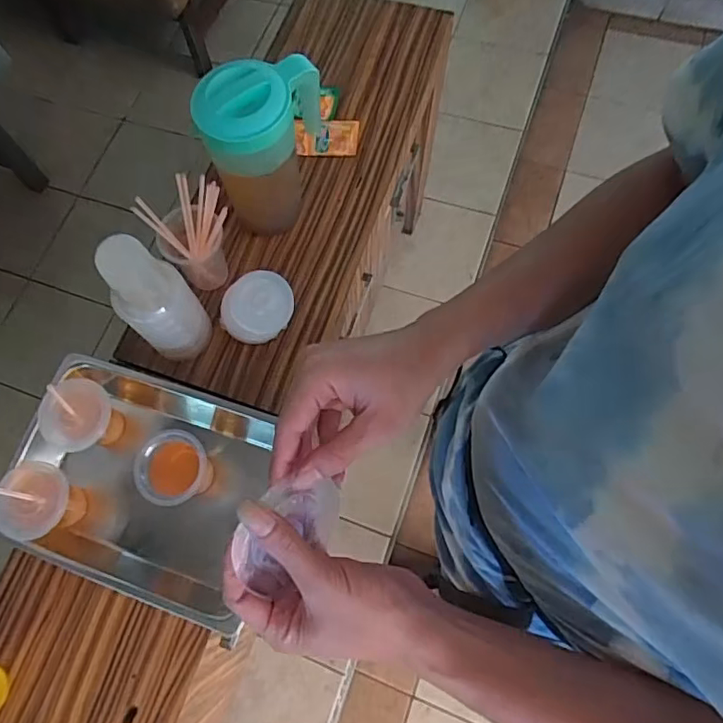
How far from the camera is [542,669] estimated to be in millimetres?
356

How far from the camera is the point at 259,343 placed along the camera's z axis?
2.583 feet

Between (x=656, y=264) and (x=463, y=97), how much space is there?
58.23 inches

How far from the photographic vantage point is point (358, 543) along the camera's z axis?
1.250 meters

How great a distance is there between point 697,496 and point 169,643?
648 mm

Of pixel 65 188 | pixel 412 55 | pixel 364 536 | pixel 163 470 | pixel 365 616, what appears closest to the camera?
pixel 365 616

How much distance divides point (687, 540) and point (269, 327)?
0.601m

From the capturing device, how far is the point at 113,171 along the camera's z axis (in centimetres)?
151.8

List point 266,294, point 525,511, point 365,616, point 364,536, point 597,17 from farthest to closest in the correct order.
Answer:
1. point 597,17
2. point 364,536
3. point 266,294
4. point 525,511
5. point 365,616

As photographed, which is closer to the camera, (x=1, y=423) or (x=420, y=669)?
(x=420, y=669)

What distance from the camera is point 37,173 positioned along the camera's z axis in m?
1.498

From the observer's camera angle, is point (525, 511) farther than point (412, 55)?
No

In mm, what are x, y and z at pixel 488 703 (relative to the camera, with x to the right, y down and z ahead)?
(74, 204, 343)

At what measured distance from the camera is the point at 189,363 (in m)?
0.793

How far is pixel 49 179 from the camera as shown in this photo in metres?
1.521

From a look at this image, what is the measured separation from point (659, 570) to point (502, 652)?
13.9 cm

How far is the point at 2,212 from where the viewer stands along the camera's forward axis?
149.9 centimetres

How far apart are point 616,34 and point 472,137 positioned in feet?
2.006

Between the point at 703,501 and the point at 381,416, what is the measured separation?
6.83 inches

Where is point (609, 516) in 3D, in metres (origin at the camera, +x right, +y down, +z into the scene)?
(0.125, 0.079, 0.298)

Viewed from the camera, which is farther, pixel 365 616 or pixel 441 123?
pixel 441 123

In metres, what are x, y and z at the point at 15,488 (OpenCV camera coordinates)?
(-0.418, 0.153, 0.633)

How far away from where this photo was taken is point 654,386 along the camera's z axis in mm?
282
